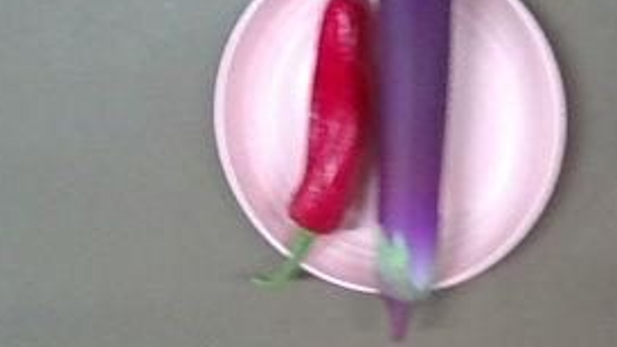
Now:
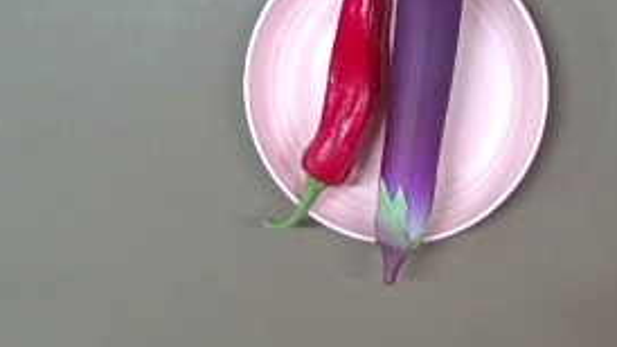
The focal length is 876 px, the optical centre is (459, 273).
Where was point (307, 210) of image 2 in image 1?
[299, 263]
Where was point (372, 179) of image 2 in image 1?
[370, 221]
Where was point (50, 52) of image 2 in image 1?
[9, 107]
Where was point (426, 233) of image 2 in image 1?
[435, 280]
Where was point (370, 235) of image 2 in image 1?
[372, 286]
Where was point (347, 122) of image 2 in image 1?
[334, 162]
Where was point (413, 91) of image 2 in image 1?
[403, 120]
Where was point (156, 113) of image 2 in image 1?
[128, 165]
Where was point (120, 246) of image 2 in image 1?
[104, 313]
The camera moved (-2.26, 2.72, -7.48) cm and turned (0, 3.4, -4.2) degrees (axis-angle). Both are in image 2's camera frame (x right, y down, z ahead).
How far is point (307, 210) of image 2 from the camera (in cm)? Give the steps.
Match in image 1: (299, 263)
Lens distortion: small
With the camera's turn undone = (299, 263) rotated by (0, -3.4, 4.2) degrees = (246, 249)
Disparity in x = 246 - 307 = -61 px
Pixels from centre = 246 - 459 = -213 px
Depth = (focal length · move right - pixels from centre · move ahead) / disparity = (876 · (-2.26) - (-213) · (-7.48)) / (-61) = (-1979.76 - 1593.24) / (-61) = -3573 / (-61) = 58.6 cm
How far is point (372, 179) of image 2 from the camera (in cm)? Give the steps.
Match in image 1: (370, 221)
Lens distortion: small
With the camera's turn undone = (370, 221) rotated by (0, -3.4, 4.2) degrees = (321, 212)
Disparity in x = 321 - 372 = -51 px
Pixels from centre = 321 - 459 = -138 px
Depth = (focal length · move right - pixels from centre · move ahead) / disparity = (876 · (-2.26) - (-138) · (-7.48)) / (-51) = (-1979.76 - 1032.24) / (-51) = -3012 / (-51) = 59.1 cm
